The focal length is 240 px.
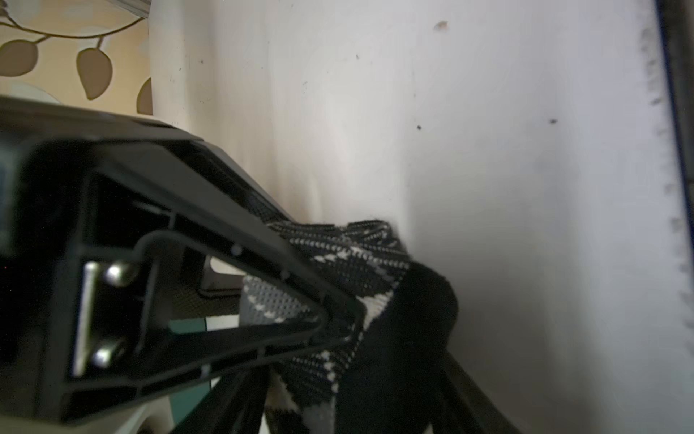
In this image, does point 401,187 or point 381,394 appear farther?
point 401,187

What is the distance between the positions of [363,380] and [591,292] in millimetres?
70

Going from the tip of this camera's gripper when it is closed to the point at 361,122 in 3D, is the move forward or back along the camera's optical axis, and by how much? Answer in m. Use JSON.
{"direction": "forward", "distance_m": 0.026}

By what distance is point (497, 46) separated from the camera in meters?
0.080

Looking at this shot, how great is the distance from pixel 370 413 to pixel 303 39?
0.179 meters

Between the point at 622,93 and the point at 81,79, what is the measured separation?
2.646 ft

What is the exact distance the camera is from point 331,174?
13.6 cm

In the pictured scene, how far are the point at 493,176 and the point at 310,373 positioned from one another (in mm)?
86

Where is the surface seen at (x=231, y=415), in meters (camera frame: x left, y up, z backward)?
(0.029, -0.047, -0.061)

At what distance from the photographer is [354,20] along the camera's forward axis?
12.1 centimetres

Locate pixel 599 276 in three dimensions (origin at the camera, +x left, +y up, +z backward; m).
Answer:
(-0.069, -0.015, -0.066)

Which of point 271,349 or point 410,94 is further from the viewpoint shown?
point 410,94

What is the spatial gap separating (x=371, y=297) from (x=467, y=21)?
0.096m

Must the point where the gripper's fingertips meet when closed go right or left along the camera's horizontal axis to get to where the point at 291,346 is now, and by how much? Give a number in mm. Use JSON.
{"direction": "left", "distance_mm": 17}

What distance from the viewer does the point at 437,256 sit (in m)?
0.098

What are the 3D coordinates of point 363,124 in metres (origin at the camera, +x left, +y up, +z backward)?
(-0.008, 0.043, -0.119)

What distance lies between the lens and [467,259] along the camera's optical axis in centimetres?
9.0

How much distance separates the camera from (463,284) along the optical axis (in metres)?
0.091

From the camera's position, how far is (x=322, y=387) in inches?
3.04

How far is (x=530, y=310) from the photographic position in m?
0.078

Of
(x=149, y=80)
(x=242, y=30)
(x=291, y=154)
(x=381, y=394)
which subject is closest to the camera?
(x=381, y=394)

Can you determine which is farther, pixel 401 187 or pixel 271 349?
pixel 401 187

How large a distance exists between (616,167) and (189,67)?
424mm

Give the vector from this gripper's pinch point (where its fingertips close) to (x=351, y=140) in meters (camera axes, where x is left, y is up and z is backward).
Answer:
(-0.003, 0.088, -0.031)

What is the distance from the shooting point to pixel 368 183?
0.119 m

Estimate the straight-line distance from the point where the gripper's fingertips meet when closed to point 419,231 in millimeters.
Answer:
56

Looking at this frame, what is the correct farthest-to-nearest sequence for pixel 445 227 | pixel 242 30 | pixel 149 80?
pixel 149 80 → pixel 242 30 → pixel 445 227
